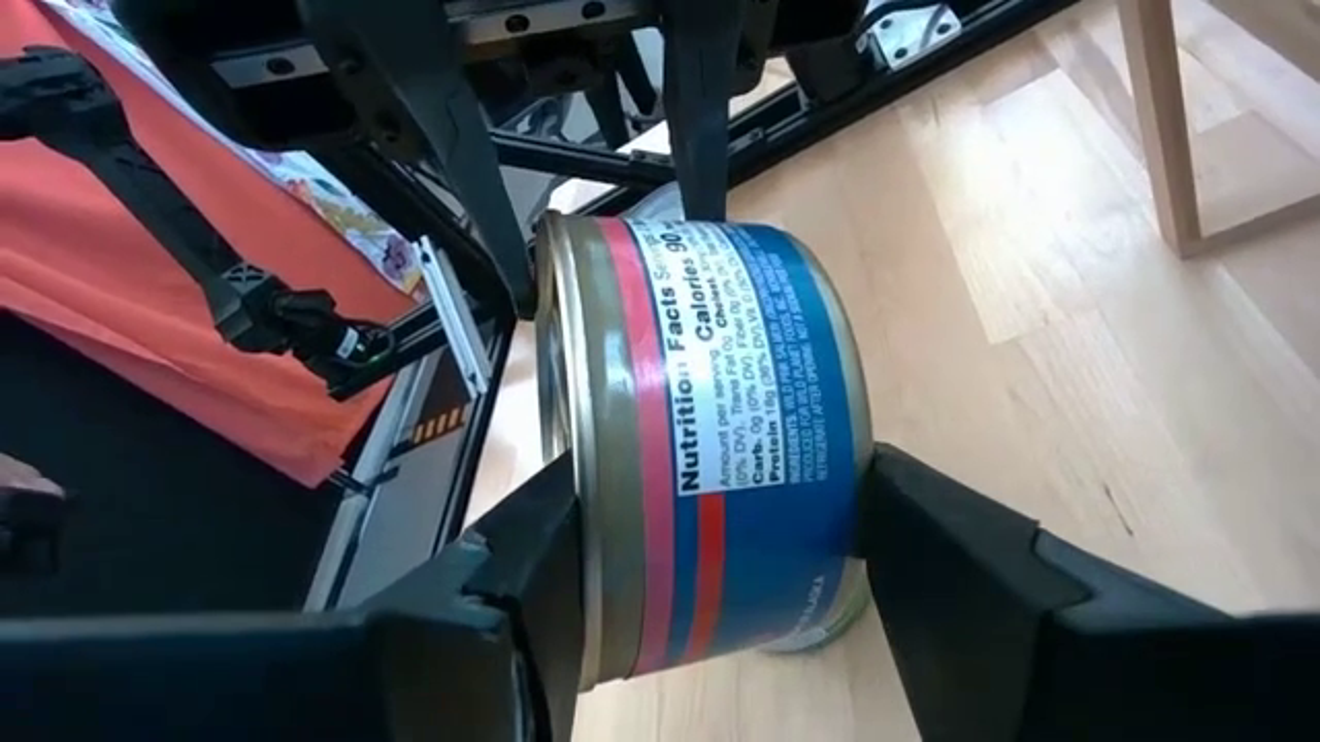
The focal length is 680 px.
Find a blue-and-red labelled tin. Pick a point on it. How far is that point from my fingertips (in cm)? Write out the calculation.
Where the fingertips would meet: pixel (718, 489), depth ≈ 10.9 cm
Blue-and-red labelled tin: pixel (704, 388), depth ≈ 9.3 cm
Forward = object depth − fingertip depth = 9.3 − 10.9 = -1.6 cm
Right of the fingertips ≈ -0.3 cm
Down from the fingertips ≈ -1.7 cm
Total distance = √(forward² + right² + down²) = √((-1.6)² + (-0.3)² + (-1.7)²) = 2.4 cm
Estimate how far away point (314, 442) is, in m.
2.350
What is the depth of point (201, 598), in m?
1.879
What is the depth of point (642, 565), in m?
0.090
